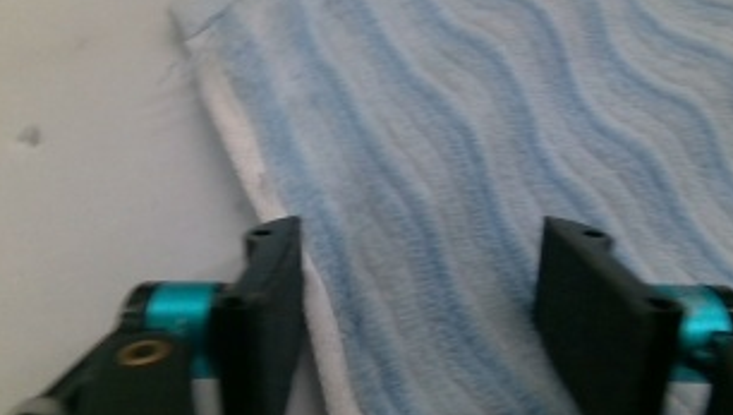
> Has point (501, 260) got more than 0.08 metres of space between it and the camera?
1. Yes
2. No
1
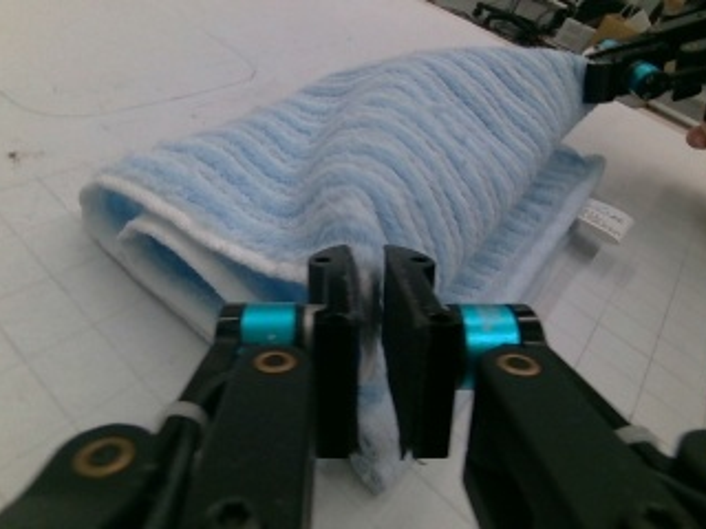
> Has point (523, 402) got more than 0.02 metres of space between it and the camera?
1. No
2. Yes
2
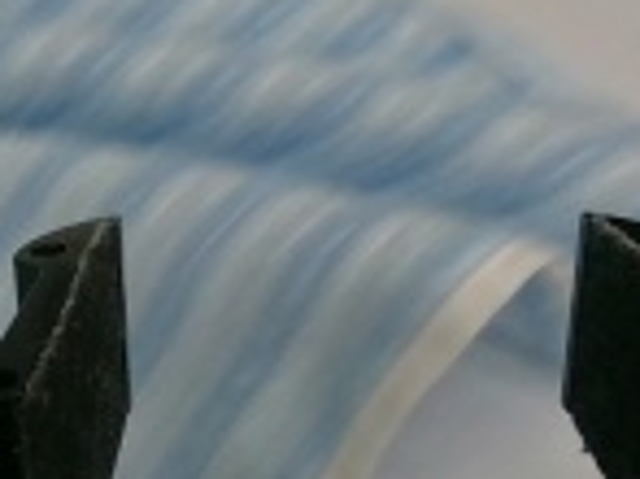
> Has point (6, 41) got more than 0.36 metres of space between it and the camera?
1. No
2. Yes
1
